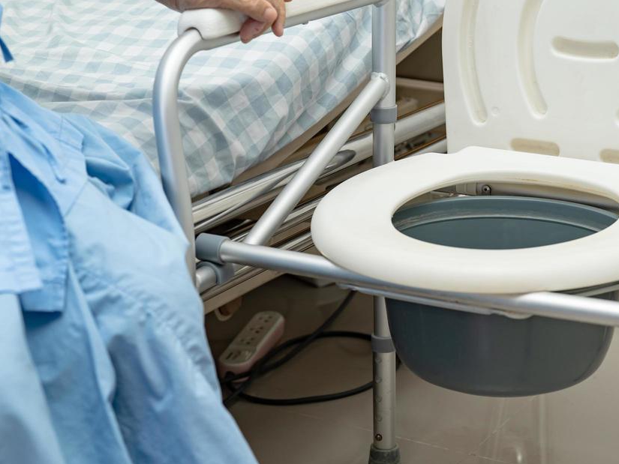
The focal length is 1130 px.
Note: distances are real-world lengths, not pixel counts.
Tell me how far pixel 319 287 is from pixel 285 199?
1062 millimetres

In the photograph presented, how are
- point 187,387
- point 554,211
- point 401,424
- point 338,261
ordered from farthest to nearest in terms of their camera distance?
1. point 401,424
2. point 554,211
3. point 338,261
4. point 187,387

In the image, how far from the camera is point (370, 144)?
1564 mm

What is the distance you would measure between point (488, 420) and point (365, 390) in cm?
22

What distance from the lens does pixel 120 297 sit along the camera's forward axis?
0.92 m

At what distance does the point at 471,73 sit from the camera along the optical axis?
149 cm

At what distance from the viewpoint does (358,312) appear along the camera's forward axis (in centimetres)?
219

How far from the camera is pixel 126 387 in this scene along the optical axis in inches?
36.7

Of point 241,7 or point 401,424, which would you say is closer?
point 241,7

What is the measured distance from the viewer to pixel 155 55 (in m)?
1.52

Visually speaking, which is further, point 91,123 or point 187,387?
point 91,123

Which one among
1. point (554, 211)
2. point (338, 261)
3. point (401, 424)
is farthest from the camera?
point (401, 424)

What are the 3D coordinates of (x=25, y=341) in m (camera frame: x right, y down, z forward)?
(-0.21, 0.08, 0.86)

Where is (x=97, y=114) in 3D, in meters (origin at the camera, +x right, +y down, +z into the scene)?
(-0.24, -0.13, 1.32)

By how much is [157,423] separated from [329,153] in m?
0.48

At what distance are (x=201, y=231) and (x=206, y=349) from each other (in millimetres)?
369

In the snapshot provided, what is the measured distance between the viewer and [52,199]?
0.95 m

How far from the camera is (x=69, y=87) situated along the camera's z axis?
1.38 m

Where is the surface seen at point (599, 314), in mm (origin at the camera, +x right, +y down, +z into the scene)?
(256, 73, 983)

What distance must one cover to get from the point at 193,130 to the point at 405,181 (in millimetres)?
254

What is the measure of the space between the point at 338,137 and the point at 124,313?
18.9 inches

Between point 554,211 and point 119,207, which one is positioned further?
point 554,211

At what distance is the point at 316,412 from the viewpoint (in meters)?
1.83
